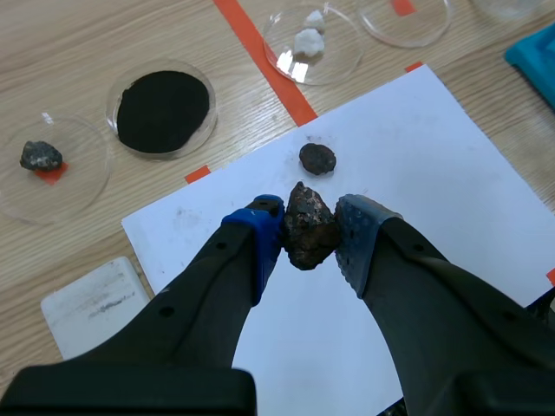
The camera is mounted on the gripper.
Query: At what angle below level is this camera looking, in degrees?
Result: 72
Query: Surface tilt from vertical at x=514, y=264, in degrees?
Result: 89
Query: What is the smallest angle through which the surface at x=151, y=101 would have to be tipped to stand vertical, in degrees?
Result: 88
